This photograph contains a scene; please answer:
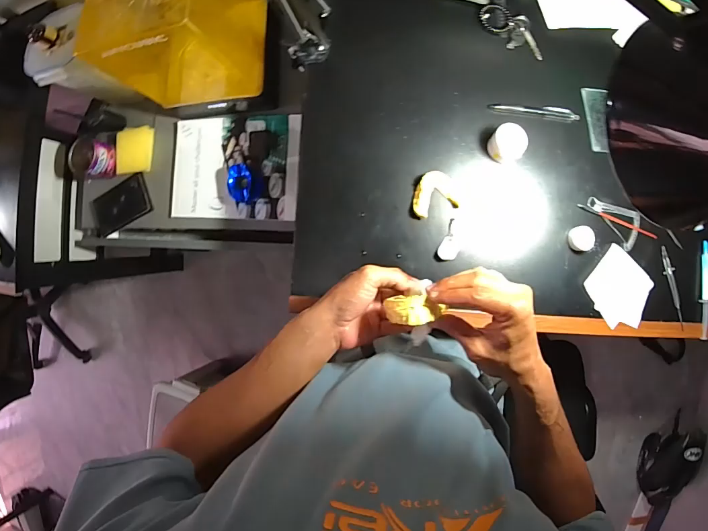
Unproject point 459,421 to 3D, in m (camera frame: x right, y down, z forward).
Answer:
(0.107, 0.150, 0.375)

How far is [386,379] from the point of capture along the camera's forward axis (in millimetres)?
400

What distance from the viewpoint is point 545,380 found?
1.253ft

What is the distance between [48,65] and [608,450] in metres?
2.118

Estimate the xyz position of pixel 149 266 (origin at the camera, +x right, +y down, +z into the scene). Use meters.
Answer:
(-0.739, 0.002, 1.372)

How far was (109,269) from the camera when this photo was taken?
53.48 inches

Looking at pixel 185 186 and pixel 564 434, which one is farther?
pixel 185 186

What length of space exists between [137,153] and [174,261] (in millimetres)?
691

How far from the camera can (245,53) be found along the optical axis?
65.0cm

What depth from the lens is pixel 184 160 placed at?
79.0 centimetres

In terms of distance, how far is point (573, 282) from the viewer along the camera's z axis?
543 millimetres

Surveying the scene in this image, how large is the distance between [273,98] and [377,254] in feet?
1.364

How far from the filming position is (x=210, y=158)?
2.566 feet

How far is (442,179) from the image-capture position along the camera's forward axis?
21.84 inches

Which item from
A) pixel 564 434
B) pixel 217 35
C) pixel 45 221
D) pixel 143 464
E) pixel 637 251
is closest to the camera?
pixel 143 464

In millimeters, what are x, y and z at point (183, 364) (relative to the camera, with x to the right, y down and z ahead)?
(-634, 378, 1432)

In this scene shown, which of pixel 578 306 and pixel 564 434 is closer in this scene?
pixel 564 434

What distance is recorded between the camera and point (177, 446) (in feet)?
1.176

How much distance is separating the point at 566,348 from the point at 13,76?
5.089 feet

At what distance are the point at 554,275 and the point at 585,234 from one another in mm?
76

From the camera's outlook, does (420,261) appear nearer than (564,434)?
No

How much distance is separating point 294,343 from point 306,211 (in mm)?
229

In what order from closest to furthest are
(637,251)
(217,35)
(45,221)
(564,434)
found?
(564,434), (637,251), (217,35), (45,221)
